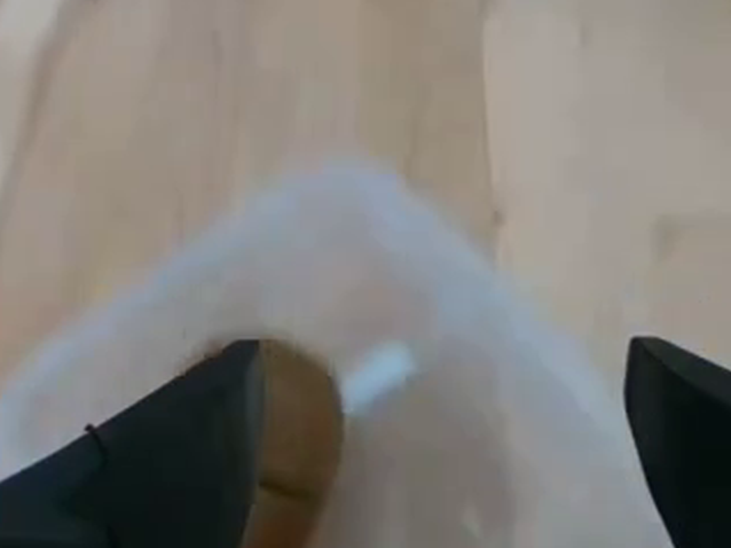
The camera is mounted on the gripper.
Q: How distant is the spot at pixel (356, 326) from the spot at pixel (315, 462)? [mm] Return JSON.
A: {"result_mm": 62}
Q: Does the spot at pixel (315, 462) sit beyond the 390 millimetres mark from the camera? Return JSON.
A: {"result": false}
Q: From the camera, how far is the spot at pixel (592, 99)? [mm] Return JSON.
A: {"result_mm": 253}
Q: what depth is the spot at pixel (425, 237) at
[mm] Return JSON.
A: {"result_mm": 241}
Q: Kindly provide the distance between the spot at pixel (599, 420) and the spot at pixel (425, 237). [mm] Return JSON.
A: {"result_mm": 79}
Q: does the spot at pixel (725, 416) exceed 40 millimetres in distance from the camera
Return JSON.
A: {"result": true}
